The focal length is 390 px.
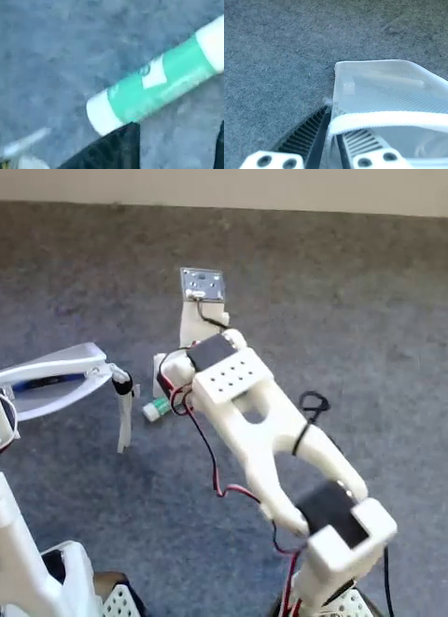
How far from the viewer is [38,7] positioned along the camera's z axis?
0.659ft

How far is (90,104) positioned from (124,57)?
0.091 feet

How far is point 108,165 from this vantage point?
11.1 cm

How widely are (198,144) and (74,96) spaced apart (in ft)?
0.22

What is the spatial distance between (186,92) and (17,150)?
0.320 feet

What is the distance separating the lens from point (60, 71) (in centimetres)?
20.2

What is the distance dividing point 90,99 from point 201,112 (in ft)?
0.18

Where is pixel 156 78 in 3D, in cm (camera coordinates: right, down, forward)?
(1.9, -0.2, 16.8)

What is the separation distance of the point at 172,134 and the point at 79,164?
0.09 meters

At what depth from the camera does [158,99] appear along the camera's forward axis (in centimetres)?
16.8

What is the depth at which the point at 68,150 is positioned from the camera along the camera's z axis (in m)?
0.21

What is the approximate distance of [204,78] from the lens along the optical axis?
0.541ft

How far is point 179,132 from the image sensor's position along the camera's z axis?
0.18 meters

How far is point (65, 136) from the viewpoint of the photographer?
20.6cm

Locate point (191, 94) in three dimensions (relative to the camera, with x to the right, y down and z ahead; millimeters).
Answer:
(37, 5, 181)

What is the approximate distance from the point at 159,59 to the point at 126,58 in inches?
0.86

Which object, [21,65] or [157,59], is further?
[21,65]

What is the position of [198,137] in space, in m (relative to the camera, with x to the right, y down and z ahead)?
(0.041, 0.025, 0.182)

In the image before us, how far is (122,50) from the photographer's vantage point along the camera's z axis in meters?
0.19
